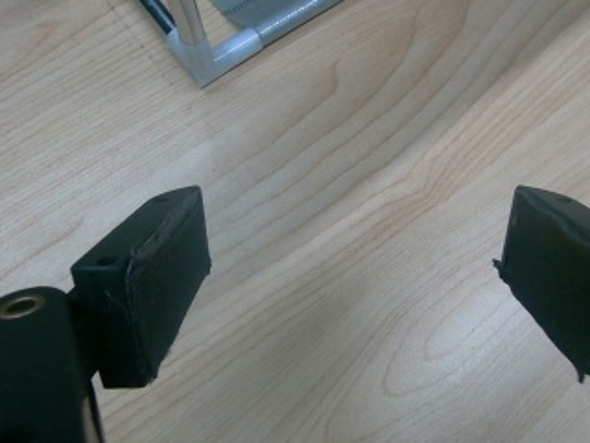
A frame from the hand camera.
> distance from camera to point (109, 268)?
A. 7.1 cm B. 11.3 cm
A.
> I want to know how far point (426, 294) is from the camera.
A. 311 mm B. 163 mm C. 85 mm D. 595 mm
B.
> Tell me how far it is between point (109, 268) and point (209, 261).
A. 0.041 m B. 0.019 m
A.
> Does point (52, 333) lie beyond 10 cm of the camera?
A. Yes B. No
B.
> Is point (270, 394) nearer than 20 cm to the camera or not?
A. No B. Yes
B.
